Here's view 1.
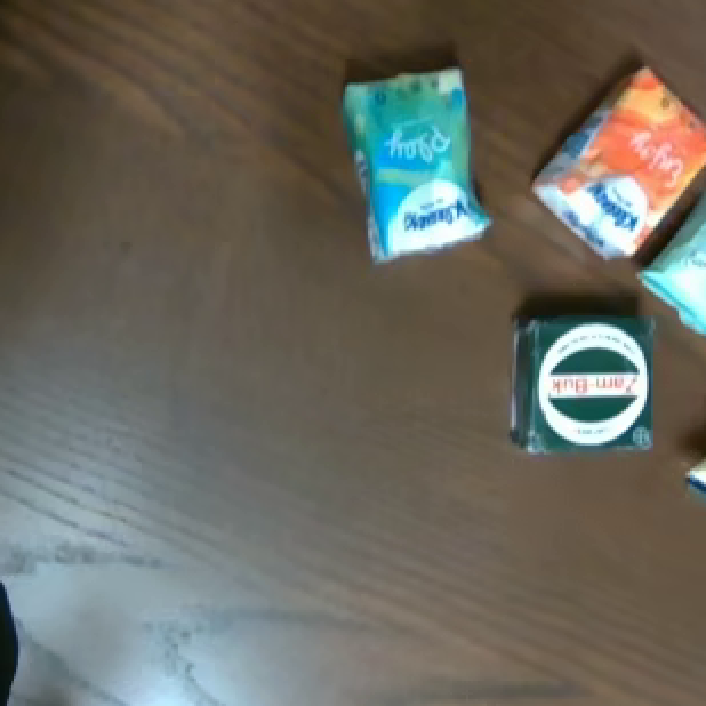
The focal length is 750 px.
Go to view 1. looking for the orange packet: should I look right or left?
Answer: right
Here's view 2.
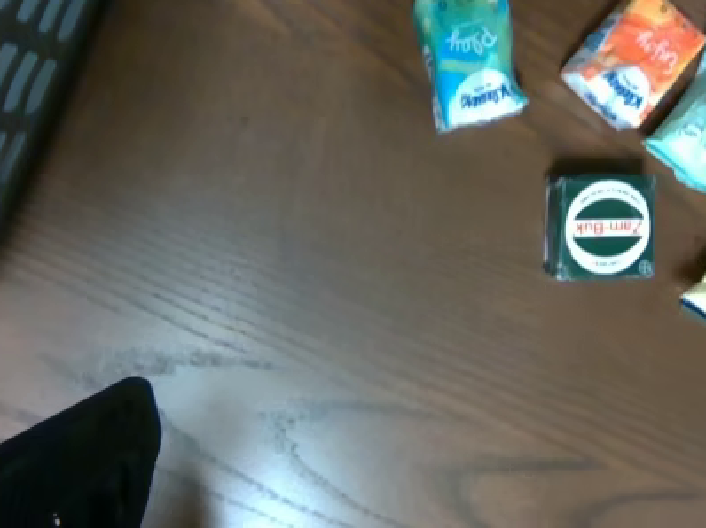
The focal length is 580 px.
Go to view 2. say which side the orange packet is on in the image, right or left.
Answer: right
